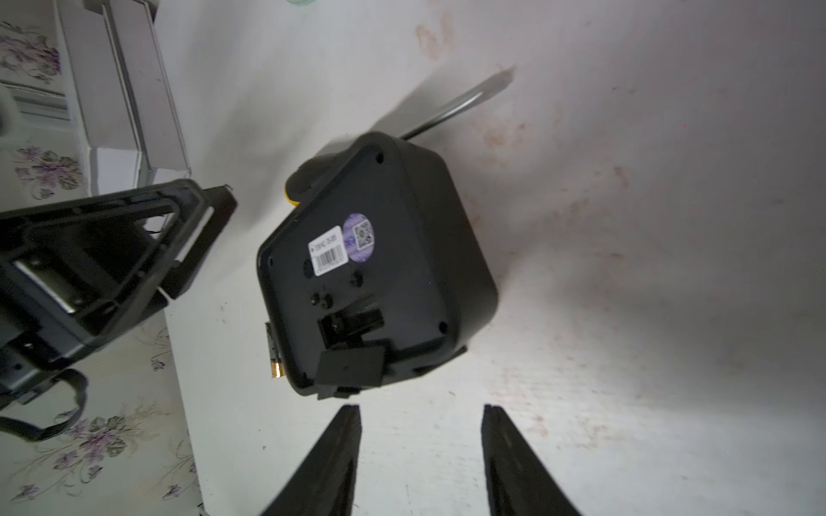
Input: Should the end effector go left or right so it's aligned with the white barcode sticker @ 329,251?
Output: left
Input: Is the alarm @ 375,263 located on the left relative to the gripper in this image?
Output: yes
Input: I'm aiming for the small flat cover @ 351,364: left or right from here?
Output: left
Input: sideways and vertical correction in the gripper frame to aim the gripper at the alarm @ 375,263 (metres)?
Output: left: 0.021 metres / up: 0.023 metres
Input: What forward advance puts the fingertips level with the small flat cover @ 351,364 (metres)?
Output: 0.049 metres
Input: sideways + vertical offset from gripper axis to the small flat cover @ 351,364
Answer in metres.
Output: left: 0.035 metres / down: 0.027 metres
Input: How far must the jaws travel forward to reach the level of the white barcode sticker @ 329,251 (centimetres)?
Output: 8.3 centimetres
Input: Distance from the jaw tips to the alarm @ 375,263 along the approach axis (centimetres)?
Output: 6.1 centimetres
